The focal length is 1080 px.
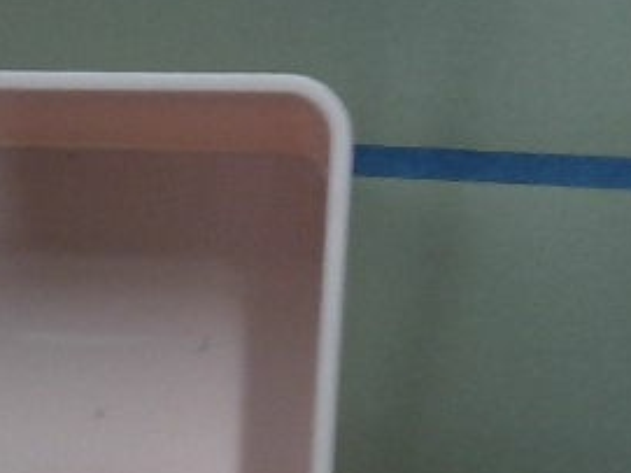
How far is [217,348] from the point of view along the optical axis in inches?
13.55

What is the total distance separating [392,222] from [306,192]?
0.029 metres

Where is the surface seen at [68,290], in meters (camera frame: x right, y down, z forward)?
(-0.080, 0.017, 0.347)

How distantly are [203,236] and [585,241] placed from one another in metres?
0.120

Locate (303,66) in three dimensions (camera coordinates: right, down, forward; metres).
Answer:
(-0.004, -0.054, 0.343)

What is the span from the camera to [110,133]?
31.2 centimetres

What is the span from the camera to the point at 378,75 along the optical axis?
341 mm

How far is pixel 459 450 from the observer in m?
0.341

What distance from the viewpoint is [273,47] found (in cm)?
34.3

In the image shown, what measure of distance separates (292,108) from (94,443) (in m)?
0.148

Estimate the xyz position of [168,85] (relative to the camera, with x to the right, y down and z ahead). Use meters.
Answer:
(-0.033, -0.034, 0.241)

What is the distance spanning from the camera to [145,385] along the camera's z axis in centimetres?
34.6

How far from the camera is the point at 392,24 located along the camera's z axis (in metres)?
0.341

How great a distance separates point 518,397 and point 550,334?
0.022 meters

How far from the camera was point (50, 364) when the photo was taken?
0.348 meters

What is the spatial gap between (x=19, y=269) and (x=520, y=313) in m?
0.161

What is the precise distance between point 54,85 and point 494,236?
154mm

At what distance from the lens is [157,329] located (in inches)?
13.60
